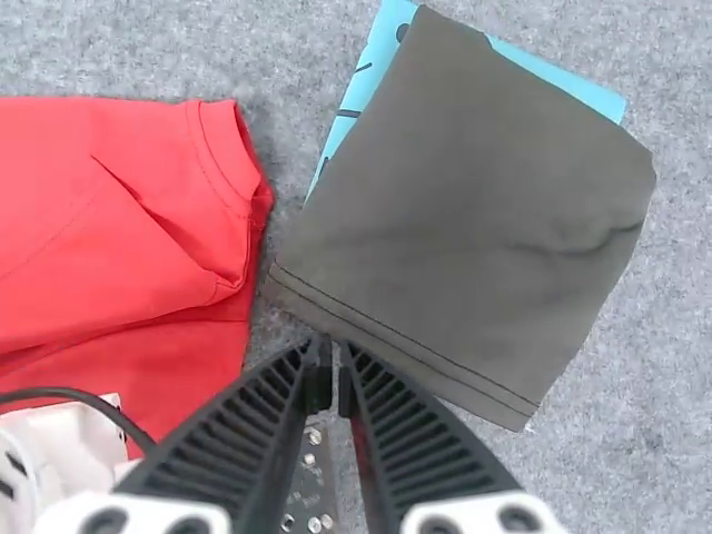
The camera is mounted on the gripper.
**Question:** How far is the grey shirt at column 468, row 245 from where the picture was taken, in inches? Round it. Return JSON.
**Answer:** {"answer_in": 10}

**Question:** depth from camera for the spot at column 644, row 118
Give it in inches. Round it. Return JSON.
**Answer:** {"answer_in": 14}

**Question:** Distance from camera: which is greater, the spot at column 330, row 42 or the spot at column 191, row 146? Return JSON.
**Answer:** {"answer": "spot at column 330, row 42"}

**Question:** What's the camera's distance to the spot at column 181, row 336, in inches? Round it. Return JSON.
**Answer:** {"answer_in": 11}

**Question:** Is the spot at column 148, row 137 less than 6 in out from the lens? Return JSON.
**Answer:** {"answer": false}

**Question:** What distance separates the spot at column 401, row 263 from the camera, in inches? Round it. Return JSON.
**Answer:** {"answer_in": 10}

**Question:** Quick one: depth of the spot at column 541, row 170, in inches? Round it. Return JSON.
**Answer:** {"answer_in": 10}

